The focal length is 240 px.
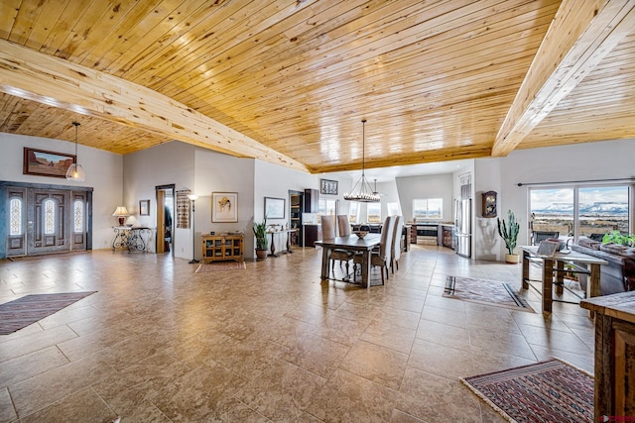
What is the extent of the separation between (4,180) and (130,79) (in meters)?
6.14

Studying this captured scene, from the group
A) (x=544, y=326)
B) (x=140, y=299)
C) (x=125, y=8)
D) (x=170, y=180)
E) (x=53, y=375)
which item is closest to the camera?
(x=53, y=375)

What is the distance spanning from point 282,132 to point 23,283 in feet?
17.5

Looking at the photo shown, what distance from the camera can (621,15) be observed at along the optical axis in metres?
1.58

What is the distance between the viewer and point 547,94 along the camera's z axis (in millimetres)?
2678

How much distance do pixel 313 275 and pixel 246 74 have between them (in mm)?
3526

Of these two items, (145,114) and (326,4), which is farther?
(145,114)

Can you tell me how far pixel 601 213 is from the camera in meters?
5.24

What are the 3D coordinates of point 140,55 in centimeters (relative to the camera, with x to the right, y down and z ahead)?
(-212, -187, 289)

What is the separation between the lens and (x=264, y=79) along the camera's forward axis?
3.38m

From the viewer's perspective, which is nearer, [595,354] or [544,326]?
[595,354]

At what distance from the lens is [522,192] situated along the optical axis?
19.2 ft

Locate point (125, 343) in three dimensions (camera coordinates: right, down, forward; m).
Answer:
(-1.82, 1.25, 2.29)

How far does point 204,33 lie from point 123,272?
15.9ft

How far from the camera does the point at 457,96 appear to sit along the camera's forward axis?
3625mm

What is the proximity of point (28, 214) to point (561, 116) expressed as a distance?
41.0 feet

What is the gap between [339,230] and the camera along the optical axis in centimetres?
580

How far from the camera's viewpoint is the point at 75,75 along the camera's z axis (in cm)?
298

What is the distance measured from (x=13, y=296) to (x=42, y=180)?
16.8 ft

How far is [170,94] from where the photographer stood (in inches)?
152

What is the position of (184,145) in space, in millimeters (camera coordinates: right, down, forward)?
(-3616, -1801, 6543)

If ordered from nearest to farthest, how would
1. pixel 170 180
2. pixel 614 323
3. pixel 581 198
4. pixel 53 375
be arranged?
pixel 614 323 < pixel 53 375 < pixel 581 198 < pixel 170 180

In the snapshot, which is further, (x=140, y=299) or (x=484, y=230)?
(x=484, y=230)
